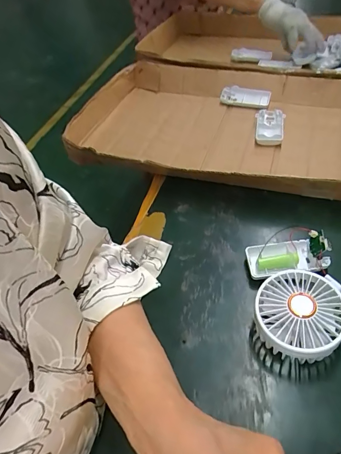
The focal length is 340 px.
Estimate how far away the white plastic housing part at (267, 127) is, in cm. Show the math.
Edge pixels: (269, 109), (269, 146)
True size ≈ 6.2 cm
Size in the image = 146 - 109 = 37 px
Distance from the camera = focal length * true size / size in the image = 340 * 6.2 / 37 = 57.0 cm
